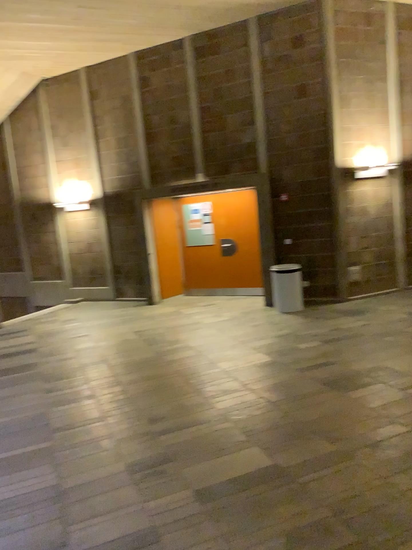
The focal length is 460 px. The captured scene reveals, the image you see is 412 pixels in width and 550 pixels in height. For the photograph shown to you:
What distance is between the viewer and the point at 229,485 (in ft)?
9.27

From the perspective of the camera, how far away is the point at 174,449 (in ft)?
10.9

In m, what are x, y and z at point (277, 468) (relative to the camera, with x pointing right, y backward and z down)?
(0.47, -2.95, 1.29)

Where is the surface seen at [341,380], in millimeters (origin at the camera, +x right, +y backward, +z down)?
(1275, -4266, 1041)

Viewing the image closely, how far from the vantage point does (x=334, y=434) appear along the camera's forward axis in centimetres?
331

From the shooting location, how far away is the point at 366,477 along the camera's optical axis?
2770 mm

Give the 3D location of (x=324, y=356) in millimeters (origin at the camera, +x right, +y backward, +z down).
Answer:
(1284, -4918, 945)

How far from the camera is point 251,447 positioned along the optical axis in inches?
128

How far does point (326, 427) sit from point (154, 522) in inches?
58.4

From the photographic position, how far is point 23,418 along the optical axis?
407cm

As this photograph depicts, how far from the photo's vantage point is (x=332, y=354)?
195 inches

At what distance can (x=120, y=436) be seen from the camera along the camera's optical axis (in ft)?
11.8

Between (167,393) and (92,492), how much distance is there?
1.55 metres

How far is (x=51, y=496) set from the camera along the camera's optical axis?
2896mm
